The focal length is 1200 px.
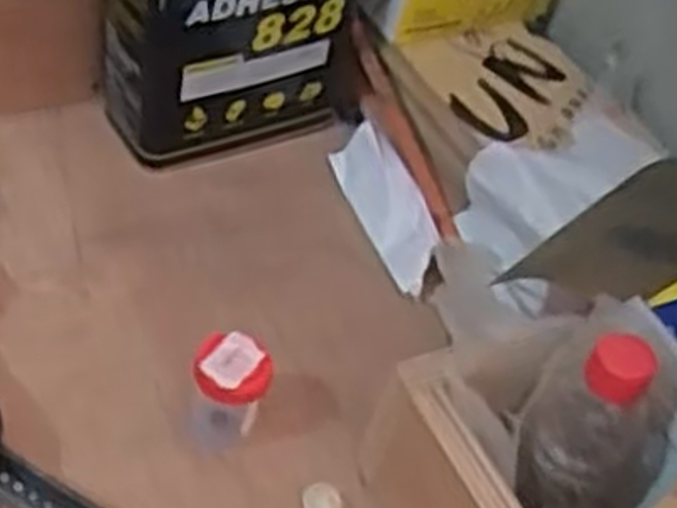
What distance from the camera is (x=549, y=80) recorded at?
0.908 metres

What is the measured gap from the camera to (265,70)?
84.4 cm

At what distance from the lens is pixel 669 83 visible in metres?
0.893

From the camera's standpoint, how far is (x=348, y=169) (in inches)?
35.11

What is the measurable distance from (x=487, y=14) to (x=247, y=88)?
200 millimetres

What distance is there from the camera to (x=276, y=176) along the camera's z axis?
0.869 m

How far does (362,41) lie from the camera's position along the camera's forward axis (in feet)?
2.989

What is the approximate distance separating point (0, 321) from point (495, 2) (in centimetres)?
43.6

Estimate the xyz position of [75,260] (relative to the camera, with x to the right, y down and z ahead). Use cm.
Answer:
(-17.8, 0.4, 80.0)

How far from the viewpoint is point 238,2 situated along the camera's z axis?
0.786 m

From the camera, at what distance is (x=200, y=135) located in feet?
2.814

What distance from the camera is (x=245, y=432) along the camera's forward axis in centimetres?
71.2

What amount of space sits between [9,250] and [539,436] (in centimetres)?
37.0

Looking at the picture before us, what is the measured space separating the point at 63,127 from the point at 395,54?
25.4cm

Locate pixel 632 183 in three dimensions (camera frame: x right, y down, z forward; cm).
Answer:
(19.0, -4.6, 82.1)

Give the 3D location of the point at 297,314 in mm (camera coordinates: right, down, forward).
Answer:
(-28, 40, 798)
